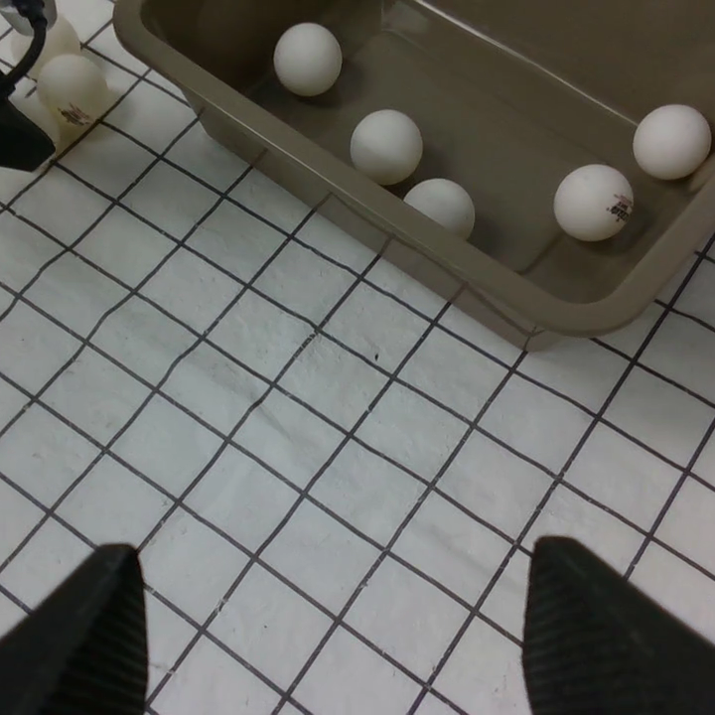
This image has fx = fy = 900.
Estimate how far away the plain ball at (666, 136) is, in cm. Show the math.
True span ≈ 3.9 cm
Edges: (646, 116), (697, 167)
Span in the image = √((697 − 646)² + (167 − 116)²) = 72 px
Depth = focal length × true span / span in the image = 900 × 3.9 / 72 = 48.8 cm
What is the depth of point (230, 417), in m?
0.457
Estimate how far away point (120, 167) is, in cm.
52.5
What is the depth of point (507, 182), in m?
0.517
